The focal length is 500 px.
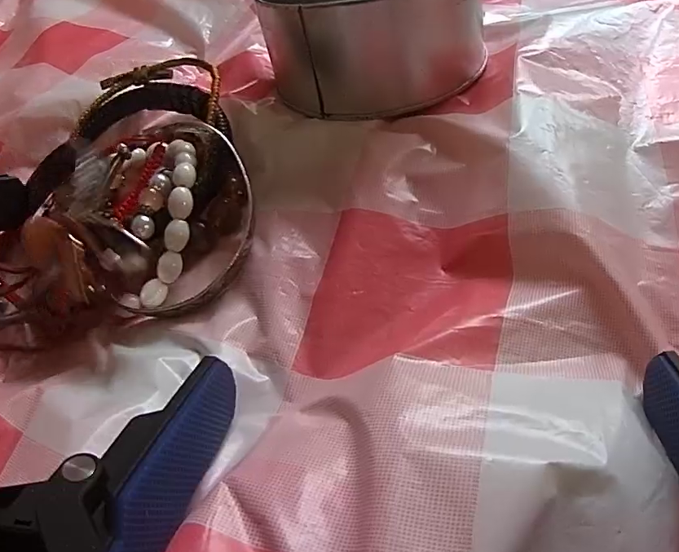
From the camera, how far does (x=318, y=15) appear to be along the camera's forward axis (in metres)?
0.163

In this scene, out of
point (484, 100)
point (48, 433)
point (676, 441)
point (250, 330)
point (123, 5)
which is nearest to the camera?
point (676, 441)

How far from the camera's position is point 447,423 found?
10.6 cm

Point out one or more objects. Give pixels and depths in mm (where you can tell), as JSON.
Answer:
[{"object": "checked plastic sheet", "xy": [599, 246], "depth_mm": 126}, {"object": "white bead bracelet", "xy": [177, 234]}]

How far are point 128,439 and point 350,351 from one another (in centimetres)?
6.3

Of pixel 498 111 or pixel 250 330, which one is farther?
pixel 498 111

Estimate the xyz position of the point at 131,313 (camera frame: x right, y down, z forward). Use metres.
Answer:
(-0.063, 0.012, 0.143)

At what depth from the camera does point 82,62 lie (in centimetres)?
22.3

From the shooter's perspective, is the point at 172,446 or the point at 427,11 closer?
the point at 172,446

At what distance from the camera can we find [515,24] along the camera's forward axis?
0.216 meters

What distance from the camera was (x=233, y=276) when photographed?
0.493 ft

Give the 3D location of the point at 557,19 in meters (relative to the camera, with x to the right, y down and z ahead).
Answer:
(0.104, -0.127, 0.209)

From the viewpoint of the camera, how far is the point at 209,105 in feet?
0.578

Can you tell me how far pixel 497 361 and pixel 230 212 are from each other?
9.9 centimetres

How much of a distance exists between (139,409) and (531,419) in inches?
3.72

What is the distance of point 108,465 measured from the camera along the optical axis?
0.079 m

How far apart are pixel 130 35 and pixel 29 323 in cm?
18.8

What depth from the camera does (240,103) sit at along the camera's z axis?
0.676 ft
